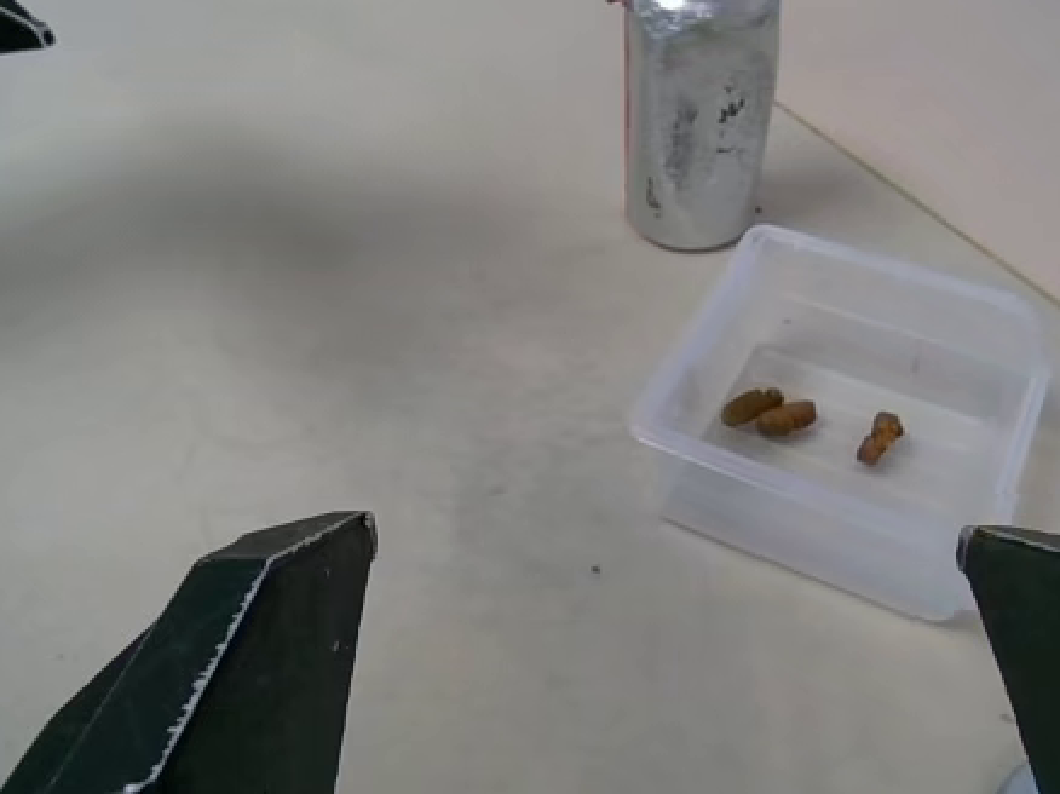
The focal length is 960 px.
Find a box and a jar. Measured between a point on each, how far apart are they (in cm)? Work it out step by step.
Box: at (853, 410), depth ≈ 32.0 cm
Jar: at (698, 83), depth ≈ 32.7 cm
Offset in the image plane ≈ 12.4 cm
Depth offset = 32.7 - 32.0 = 0.7 cm
Distance = sqrt(offset in the image plane^2 + depth offset^2) = sqrt(12.4^2 + 0.7^2) = 12.4 cm
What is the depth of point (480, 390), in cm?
33.2
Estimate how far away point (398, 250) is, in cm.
37.9
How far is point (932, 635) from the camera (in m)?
0.271
